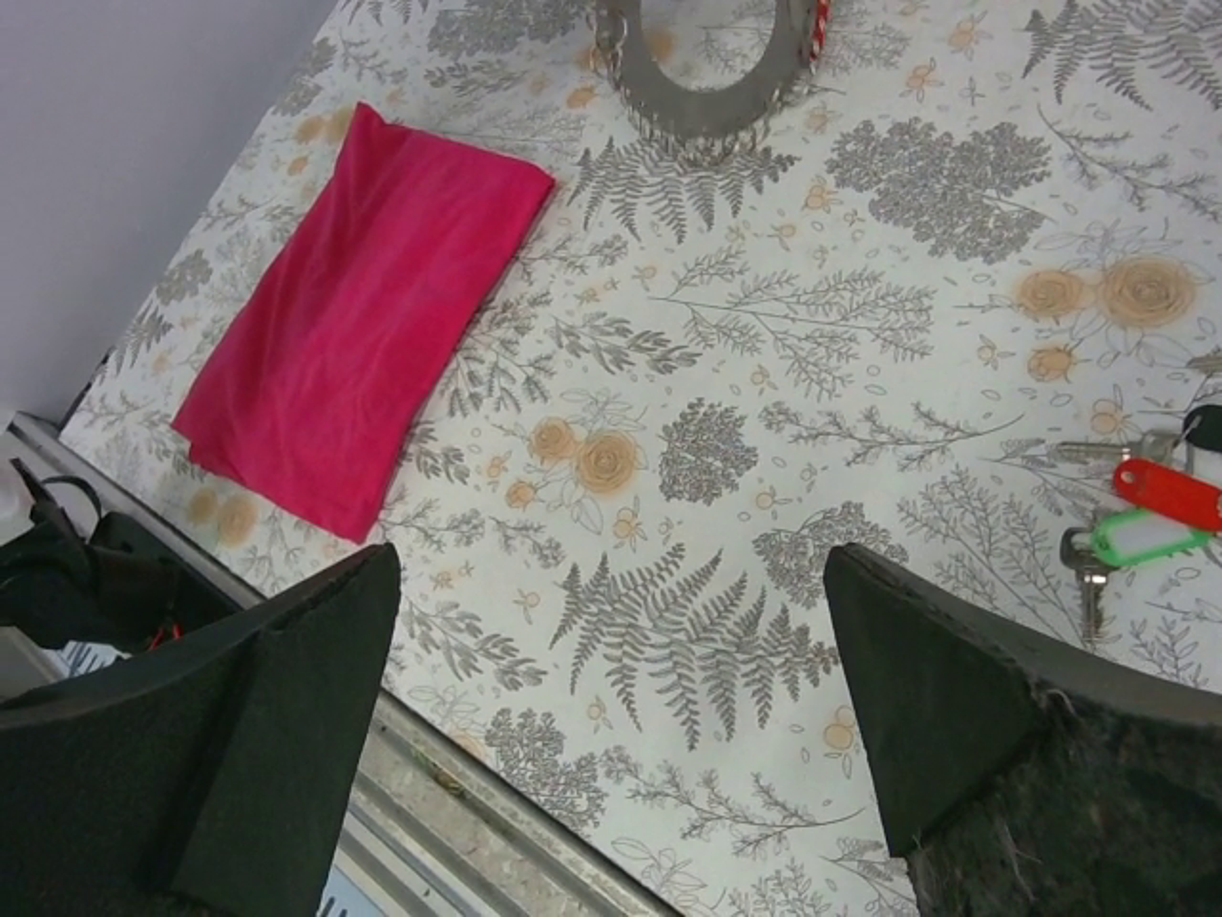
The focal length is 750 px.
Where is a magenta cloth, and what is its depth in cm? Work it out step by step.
Position in the image: (298, 409)
Edge pixels: (262, 493), (449, 142)
Size in the image = √((449 − 262)² + (493 − 142)²) = 398 px
Actual size ≈ 29.1 cm
Depth = focal length × actual size ÷ size in the image = 750 × 29.1 ÷ 398 = 54.8 cm
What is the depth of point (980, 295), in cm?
39.2
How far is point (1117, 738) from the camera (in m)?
0.064
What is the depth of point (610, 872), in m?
0.368
